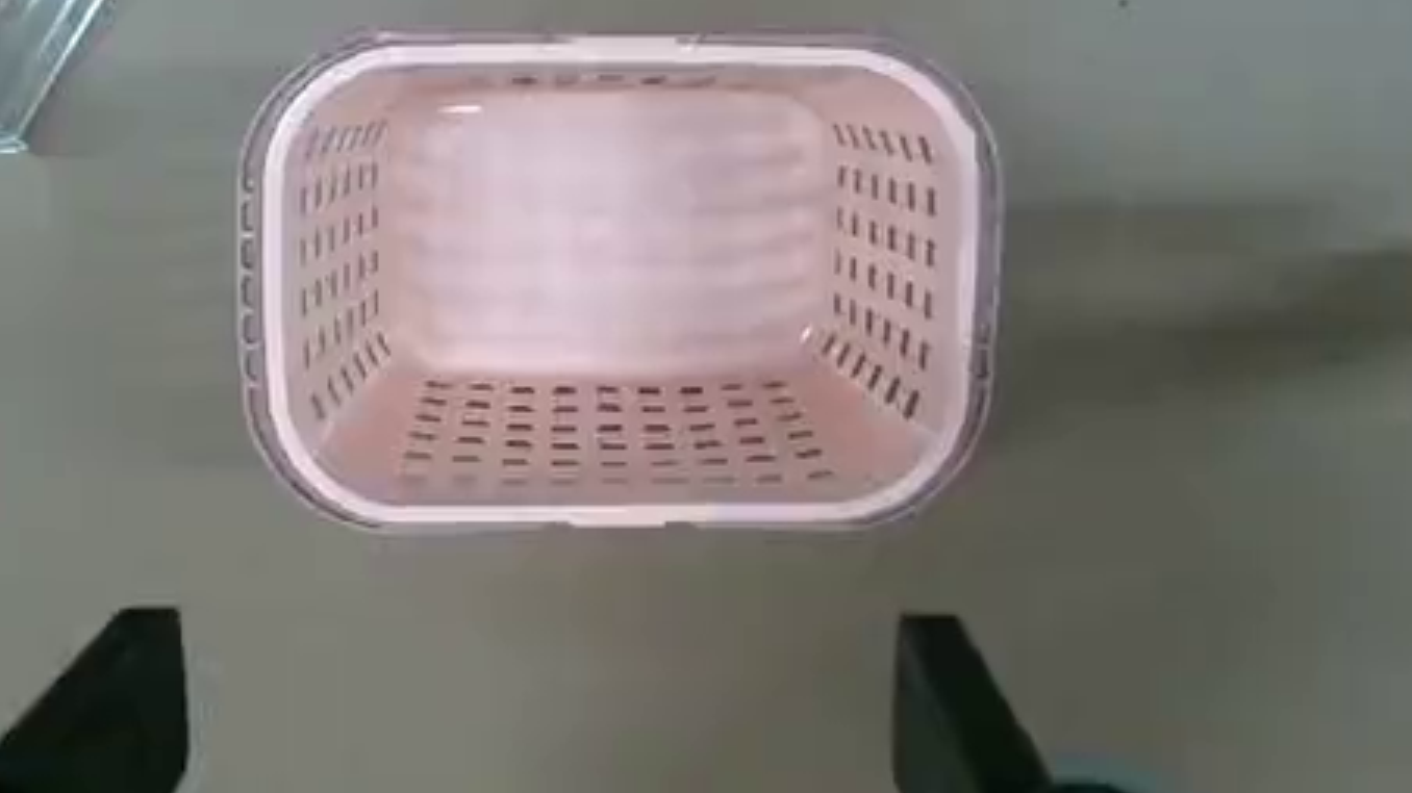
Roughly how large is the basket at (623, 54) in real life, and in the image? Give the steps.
True size ~ 29.8 cm
Opposite edges: (242, 280), (994, 280)
Apparent size = 994 - 242 = 752 px
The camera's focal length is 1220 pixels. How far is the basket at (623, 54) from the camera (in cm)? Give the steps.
Distance from the camera = focal length * true size / apparent size = 1220 * 29.8 / 752 = 48.3 cm
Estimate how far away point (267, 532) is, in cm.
66.9
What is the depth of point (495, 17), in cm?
63.6
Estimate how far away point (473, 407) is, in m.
0.611
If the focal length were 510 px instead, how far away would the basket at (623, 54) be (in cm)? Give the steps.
Distance from the camera = focal length * true size / apparent size = 510 * 29.8 / 752 = 20.2 cm
